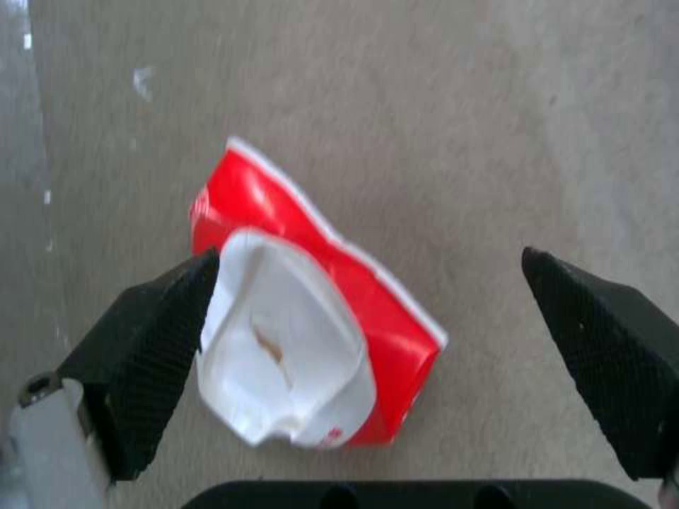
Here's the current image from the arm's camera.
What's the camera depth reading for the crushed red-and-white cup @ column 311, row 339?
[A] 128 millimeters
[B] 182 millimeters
[B]
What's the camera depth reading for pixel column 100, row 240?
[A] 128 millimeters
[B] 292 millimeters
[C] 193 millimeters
[C]
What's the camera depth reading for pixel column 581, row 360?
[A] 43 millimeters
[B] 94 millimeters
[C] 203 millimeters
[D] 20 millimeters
[B]
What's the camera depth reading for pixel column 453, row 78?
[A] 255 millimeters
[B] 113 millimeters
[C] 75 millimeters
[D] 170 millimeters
[A]
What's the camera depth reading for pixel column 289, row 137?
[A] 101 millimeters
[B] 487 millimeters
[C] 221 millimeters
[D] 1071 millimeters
[C]
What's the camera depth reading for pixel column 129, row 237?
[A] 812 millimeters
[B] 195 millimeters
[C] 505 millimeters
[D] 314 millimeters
[B]
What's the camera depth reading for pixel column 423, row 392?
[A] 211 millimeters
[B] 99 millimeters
[A]
